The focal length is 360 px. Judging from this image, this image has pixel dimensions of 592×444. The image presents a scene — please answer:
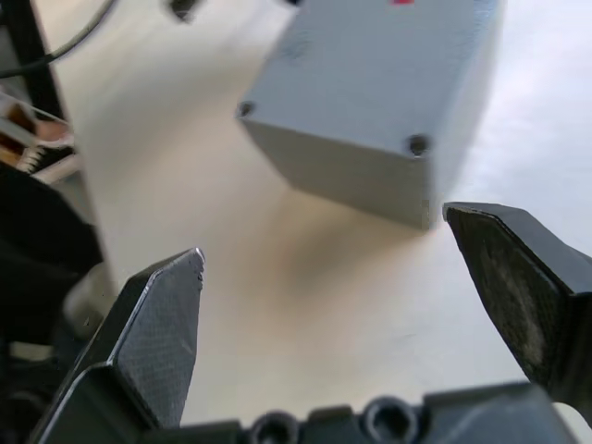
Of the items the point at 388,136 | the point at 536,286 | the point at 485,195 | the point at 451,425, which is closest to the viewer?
the point at 451,425

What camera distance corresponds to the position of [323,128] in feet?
0.43

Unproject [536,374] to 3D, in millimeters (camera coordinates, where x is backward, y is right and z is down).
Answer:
(-70, 46, 30)

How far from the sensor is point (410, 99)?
12.3cm

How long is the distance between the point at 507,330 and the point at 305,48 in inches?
4.97

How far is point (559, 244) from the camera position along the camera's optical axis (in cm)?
6.9

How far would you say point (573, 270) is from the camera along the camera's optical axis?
63mm

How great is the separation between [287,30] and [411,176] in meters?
0.09

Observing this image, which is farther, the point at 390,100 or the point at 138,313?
the point at 390,100

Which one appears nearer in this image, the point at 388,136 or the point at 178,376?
the point at 178,376

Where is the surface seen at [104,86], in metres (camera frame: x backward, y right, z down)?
(-0.304, -0.163, -0.112)

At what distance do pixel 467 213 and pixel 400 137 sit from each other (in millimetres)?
38

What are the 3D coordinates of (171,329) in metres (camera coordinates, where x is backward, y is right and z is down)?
(-0.079, -0.028, 0.024)

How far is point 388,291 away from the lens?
0.535ft

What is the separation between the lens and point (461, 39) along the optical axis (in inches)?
4.98

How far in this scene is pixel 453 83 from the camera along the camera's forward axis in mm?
121

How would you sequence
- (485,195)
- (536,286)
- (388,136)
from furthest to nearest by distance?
1. (485,195)
2. (388,136)
3. (536,286)

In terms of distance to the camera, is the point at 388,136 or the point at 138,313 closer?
the point at 138,313

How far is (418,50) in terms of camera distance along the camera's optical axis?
0.427ft

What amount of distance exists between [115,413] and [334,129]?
10.4 cm

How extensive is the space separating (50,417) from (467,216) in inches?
3.74

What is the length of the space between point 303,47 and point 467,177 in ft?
0.31

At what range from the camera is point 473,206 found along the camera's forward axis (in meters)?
0.09
